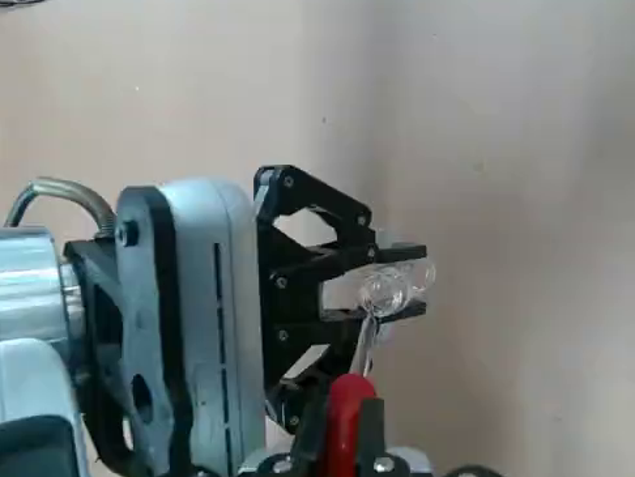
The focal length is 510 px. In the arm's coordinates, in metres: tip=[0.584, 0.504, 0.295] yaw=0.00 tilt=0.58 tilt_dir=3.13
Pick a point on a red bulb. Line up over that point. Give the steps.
Red bulb: pixel (344, 416)
Where the gripper would land: (568, 280)
Offset right in the picture ≈ 0.007 m (as if seen from straight overhead; perspective puts the point's pixel left of the landing spot)
Offset up in the picture ≈ 0.008 m (as if seen from straight overhead; perspective puts the point's pixel below the landing spot)
Picture right, in the arm's axes = (cos(yaw), sin(yaw)) = (cos(0.00), sin(0.00)) = (1.000, 0.000)
Picture up, in the arm's axes = (-sin(yaw), cos(yaw)) = (0.000, 1.000)
Move = offset right × picture right + offset up × picture up = 0.007 × (1.000, 0.000) + 0.008 × (0.000, 1.000) = (0.007, 0.008) m
New position = tip + move = (0.584, 0.504) + (0.007, 0.008) = (0.591, 0.512) m
Length of the move = √(0.007² + 0.008²) = 0.011 m
Lined up to begin with (within 0.02 m)? 0.011 < 0.02, so yes
